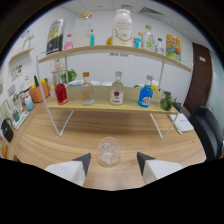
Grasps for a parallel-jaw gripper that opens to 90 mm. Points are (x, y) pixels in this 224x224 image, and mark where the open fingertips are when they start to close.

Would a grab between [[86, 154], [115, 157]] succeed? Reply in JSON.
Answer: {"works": false, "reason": "finger_hits_object"}

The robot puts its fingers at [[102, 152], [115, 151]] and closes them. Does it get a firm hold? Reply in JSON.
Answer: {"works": false, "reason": "too_narrow"}

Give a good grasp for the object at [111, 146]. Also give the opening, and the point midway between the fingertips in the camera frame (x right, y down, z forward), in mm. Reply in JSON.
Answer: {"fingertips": [[95, 152], [123, 153]], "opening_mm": 87, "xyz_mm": [-9, 125, 249]}

